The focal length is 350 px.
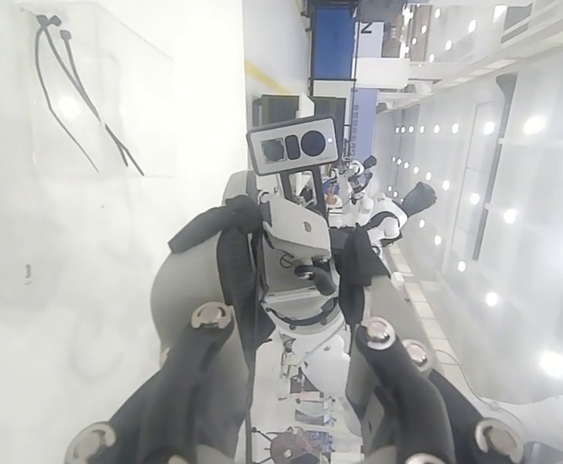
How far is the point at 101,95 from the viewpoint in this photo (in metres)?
0.277

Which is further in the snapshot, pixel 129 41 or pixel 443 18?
pixel 443 18

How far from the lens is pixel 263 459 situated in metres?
3.837

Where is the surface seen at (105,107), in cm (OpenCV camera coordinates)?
(-13.2, -9.3, 28.2)

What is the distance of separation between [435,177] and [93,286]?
679.4 cm

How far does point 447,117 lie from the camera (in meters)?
6.168

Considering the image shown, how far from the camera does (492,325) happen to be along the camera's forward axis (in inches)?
214.82

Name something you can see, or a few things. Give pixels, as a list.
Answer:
- zip tie [71, 64]

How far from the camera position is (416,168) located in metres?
6.312

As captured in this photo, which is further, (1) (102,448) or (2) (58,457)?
(2) (58,457)

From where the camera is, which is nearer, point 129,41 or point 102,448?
point 102,448

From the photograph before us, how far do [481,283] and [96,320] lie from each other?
654.3cm

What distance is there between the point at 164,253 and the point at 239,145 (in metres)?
0.321

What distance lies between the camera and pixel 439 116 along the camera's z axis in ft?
20.288

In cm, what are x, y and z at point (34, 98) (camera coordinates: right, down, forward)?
(-14.2, -7.6, 21.9)

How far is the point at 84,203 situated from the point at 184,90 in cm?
21.4

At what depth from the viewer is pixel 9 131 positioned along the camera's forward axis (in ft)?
0.667

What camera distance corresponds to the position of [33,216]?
218 mm
